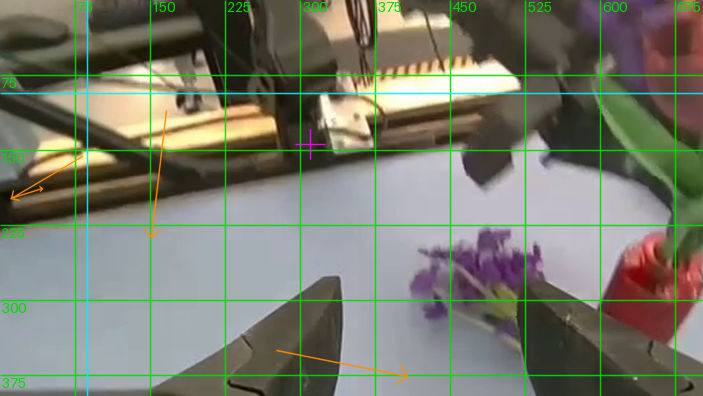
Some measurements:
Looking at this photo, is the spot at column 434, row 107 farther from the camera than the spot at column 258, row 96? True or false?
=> True.
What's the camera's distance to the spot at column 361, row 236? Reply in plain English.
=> Maybe 49.9 centimeters.
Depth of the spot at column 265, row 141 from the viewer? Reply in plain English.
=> Somewhere near 62.0 centimeters.
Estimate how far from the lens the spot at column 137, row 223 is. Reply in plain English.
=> Roughly 55.2 centimeters from the viewpoint.
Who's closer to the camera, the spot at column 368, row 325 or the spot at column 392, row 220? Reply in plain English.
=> The spot at column 368, row 325, I think.
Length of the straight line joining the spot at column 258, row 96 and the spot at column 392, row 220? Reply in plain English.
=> Just about 20.6 centimeters.
